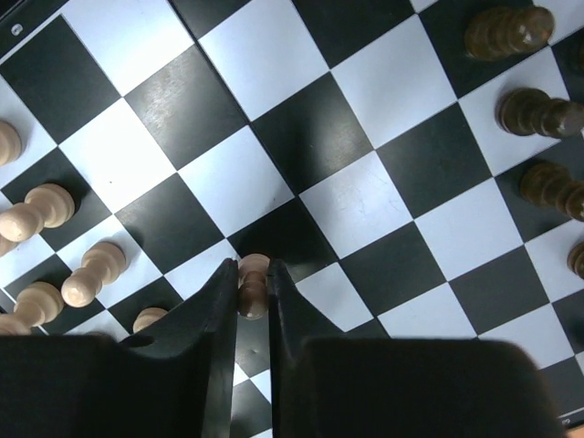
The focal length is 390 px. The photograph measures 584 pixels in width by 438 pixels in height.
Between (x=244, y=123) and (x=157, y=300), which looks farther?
(x=157, y=300)

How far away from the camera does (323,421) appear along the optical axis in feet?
0.098

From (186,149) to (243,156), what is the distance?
2.1 centimetres

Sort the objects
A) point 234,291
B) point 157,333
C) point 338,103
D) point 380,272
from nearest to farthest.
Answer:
1. point 157,333
2. point 234,291
3. point 338,103
4. point 380,272

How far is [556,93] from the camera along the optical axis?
0.444 feet

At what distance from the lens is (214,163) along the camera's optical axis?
0.465 feet

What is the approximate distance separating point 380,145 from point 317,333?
0.083 meters

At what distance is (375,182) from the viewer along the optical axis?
0.146m

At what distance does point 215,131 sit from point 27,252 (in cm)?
9.3

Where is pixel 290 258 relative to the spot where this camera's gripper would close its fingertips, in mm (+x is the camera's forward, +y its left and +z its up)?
(8, -14, 3)

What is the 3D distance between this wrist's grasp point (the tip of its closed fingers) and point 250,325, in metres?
0.033

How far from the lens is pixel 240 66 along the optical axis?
0.426 feet

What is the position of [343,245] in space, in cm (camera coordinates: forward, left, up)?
(15.5, -2.0, -1.0)

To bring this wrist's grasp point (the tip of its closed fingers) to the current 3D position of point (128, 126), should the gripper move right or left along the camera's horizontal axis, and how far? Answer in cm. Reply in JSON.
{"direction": "left", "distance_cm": 4.4}

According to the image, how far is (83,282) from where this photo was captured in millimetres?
131

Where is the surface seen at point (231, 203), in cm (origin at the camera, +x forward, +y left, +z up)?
(14.7, 2.3, 0.6)

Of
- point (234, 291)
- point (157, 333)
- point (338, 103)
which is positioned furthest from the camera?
point (338, 103)

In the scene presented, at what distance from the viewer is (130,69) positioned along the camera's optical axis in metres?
0.130

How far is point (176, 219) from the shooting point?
0.149 metres

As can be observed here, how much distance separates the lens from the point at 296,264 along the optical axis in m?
0.157

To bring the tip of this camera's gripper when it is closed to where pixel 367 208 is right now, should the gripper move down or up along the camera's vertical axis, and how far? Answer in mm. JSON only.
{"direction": "up", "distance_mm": 23}

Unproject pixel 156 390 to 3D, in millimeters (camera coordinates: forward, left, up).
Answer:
(48, 17, -21)

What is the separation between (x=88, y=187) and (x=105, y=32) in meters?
0.055

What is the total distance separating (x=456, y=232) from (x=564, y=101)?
5.7 cm

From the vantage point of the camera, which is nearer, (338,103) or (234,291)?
(234,291)

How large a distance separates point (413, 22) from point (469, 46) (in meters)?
0.019
